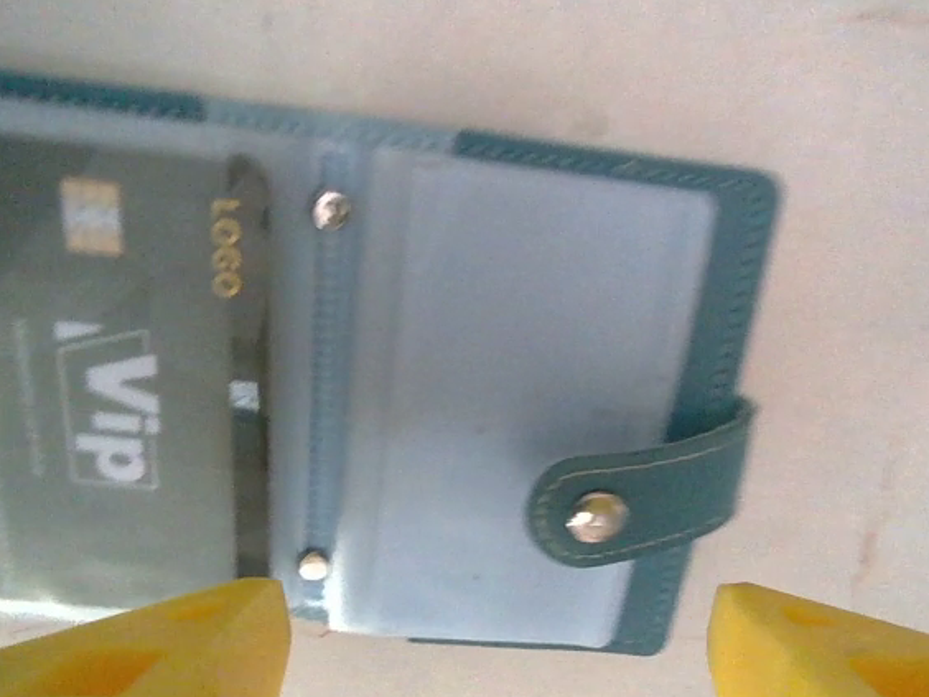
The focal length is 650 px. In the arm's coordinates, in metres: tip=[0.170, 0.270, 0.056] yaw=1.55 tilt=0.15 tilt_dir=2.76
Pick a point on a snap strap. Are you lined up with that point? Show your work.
Snap strap: pixel (634, 490)
Spot straight below the gripper: (488, 477)
Offset right in the picture ~ 0.027 m
Offset up in the picture ~ 0.003 m
Picture right, in the arm's axes = (cos(yaw), sin(yaw)) = (cos(1.55), sin(1.55)) = (0.021, 1.000)
Picture up, in the arm's axes = (-sin(yaw), cos(yaw)) = (-1.000, 0.021)
Move = offset right * picture right + offset up * picture up = 0.027 * (0.021, 1.000) + 0.003 * (-1.000, 0.021) = (-0.002, 0.027) m
Target = tip + move = (0.170, 0.270) + (-0.002, 0.027) = (0.168, 0.297) m
Distance to move = sqrt((-0.002)**2 + 0.027**2) = 0.027 m
Lined up (within 0.02 m)? 0.027 >= 0.02, so no
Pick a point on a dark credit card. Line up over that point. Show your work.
Dark credit card: pixel (116, 366)
Spot straight below the gripper: (488, 477)
Offset right in the picture ~ -0.072 m
Offset up in the picture ~ 0.025 m
Picture right, in the arm's axes = (cos(yaw), sin(yaw)) = (cos(1.55), sin(1.55)) = (0.021, 1.000)
Picture up, in the arm's axes = (-sin(yaw), cos(yaw)) = (-1.000, 0.021)
Move = offset right * picture right + offset up * picture up = -0.072 * (0.021, 1.000) + 0.025 * (-1.000, 0.021) = (-0.027, -0.071) m
Target = tip + move = (0.170, 0.270) + (-0.027, -0.071) = (0.143, 0.199) m
Distance to move = sqrt((-0.027)**2 + (-0.071)**2) = 0.076 m
Lined up before the move (within 0.02 m)? 0.076 >= 0.02, so no
